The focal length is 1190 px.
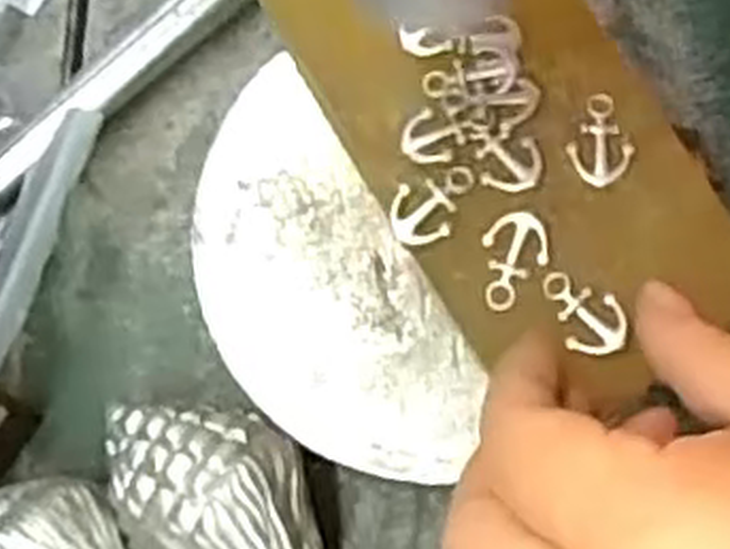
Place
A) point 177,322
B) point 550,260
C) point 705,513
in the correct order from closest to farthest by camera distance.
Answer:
1. point 705,513
2. point 550,260
3. point 177,322

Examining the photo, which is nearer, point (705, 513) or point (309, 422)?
point (705, 513)

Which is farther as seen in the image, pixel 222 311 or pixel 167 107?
pixel 167 107

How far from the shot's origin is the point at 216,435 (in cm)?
31.3

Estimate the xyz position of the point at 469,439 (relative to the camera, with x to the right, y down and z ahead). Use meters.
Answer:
(0.027, 0.042, 0.311)

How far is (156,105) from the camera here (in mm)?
376

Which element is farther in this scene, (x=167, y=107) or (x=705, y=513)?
(x=167, y=107)

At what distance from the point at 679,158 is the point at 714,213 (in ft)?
0.054

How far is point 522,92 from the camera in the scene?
0.296 m

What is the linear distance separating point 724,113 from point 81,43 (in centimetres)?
20.4

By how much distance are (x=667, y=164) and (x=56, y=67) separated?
0.202 meters

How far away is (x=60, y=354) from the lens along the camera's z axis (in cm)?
36.7

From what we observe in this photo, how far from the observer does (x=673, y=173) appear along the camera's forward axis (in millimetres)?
290

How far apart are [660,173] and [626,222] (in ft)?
0.051

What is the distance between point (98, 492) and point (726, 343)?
0.555 ft

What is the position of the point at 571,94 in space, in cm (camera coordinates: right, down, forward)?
(5.2, -4.6, 29.6)

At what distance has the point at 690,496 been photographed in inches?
8.15

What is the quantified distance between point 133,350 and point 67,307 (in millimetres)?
24

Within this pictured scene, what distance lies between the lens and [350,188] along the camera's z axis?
33.0cm

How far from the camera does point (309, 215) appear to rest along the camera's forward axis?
1.082 ft

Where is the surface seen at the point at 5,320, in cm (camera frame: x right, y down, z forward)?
(-9.6, 1.1, 33.6)

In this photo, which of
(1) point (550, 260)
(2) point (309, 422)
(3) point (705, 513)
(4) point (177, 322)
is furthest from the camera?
(4) point (177, 322)

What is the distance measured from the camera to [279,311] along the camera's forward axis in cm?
32.5
